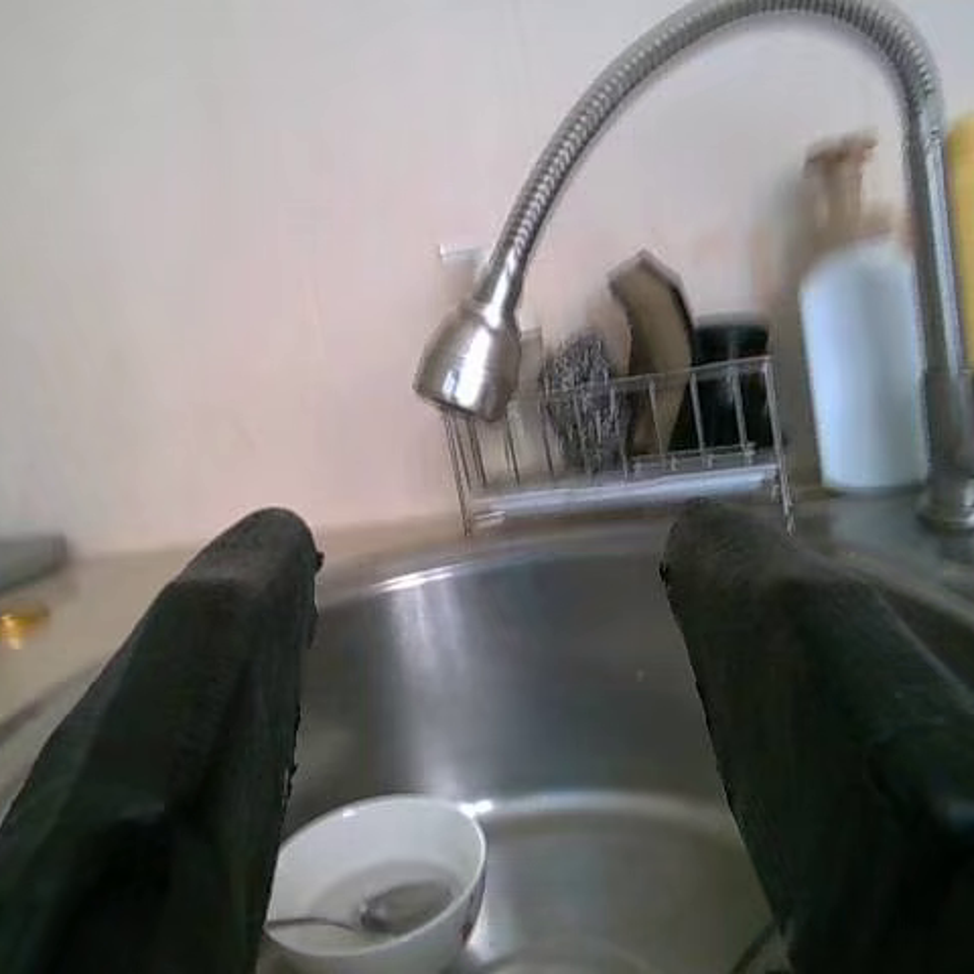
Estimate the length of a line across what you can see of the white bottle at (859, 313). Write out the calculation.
True span ≈ 18.8 cm
Edges: (842, 142), (878, 489)
Span in the image = √((878 − 842)² + (489 − 142)²) = 349 px
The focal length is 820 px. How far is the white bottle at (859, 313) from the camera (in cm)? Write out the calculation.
Depth = focal length × true span / span in the image = 820 × 18.8 / 349 = 44.2 cm
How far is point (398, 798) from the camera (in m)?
0.473
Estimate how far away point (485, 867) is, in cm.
42.0
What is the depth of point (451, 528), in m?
0.588
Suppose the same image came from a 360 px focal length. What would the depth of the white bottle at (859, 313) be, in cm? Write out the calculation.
Depth = focal length × true span / span in the image = 360 × 18.8 / 349 = 19.4 cm
